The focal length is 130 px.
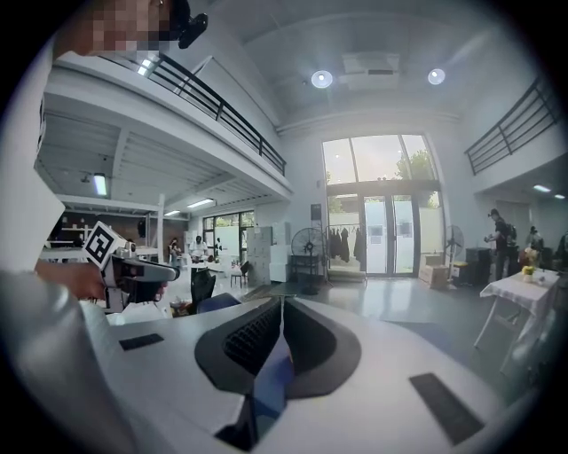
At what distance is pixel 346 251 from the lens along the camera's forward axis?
3107mm

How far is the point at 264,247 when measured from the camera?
3707 mm

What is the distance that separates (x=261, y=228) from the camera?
3.766 m

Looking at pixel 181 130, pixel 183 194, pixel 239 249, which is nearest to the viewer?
pixel 181 130

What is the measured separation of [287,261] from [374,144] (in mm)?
4337

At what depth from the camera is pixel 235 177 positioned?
2357mm

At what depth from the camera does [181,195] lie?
3120mm

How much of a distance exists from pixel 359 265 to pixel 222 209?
4.958m

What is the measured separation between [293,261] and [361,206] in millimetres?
2432

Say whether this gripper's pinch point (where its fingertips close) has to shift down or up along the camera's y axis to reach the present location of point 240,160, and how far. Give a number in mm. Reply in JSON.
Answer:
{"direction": "up", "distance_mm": 1209}

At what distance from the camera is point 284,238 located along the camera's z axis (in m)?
3.600

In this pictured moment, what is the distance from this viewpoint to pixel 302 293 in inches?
106.91

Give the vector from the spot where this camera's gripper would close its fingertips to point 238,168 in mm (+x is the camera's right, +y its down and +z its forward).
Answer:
(-742, -1050, 1899)

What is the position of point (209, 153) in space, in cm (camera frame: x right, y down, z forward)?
(-99.7, -102.3, 151.6)

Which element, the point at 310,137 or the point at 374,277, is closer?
the point at 374,277

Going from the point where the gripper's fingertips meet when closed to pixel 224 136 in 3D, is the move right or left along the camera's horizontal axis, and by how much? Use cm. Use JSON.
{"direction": "left", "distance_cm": 84.7}

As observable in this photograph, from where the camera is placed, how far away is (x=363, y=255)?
3.213m

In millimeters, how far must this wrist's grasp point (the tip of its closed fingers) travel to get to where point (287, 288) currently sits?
3182

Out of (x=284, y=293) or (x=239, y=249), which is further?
(x=239, y=249)

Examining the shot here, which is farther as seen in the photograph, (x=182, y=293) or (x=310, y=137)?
(x=310, y=137)

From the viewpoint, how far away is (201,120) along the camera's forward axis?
120.8 centimetres

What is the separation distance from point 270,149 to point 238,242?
3335mm

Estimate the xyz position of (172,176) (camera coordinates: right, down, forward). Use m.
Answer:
(-2.343, -1.134, 2.210)

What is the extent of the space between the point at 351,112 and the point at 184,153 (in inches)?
167.27

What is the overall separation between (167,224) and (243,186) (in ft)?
13.061

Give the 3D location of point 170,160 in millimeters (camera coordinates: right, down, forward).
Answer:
(-1949, -1188, 1733)

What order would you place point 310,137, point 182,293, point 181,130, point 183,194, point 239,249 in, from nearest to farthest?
point 181,130 < point 182,293 < point 183,194 < point 310,137 < point 239,249
